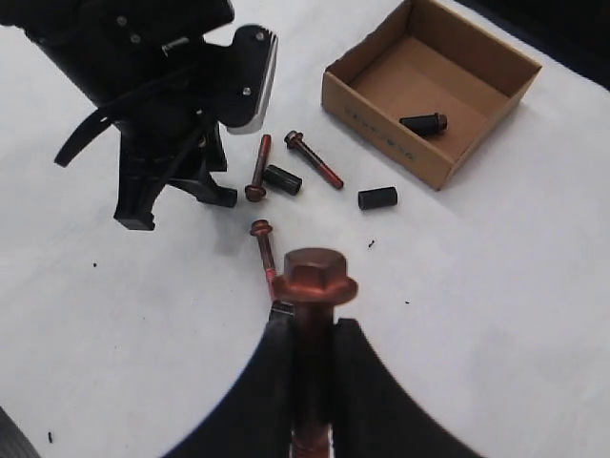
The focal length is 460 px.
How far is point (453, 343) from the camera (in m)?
0.397
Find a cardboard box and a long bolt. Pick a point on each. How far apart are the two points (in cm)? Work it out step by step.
Cardboard box: pixel (426, 62), depth ≈ 51.0 cm
Long bolt: pixel (254, 191), depth ≈ 42.3 cm
Gap across the image ≈ 22.8 cm
Depth gap = 51.0 - 42.3 = 8.7 cm
Distance = √(gap across the image² + depth gap²) = √(22.8² + 8.7²) = 24.4 cm
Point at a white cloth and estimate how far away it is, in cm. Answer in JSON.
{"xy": [121, 352], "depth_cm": 38.5}
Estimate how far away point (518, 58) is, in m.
0.456
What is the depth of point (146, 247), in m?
0.421
